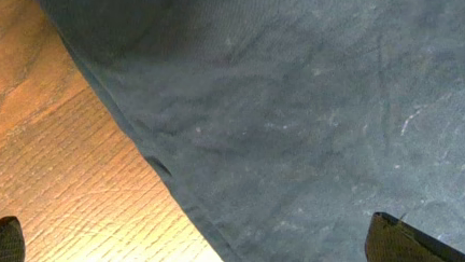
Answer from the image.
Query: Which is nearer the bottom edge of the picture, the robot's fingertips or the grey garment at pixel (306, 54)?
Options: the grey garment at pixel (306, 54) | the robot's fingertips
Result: the robot's fingertips
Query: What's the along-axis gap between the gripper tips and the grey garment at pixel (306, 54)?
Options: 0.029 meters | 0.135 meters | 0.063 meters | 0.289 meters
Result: 0.135 meters
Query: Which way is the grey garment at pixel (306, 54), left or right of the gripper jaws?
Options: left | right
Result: right
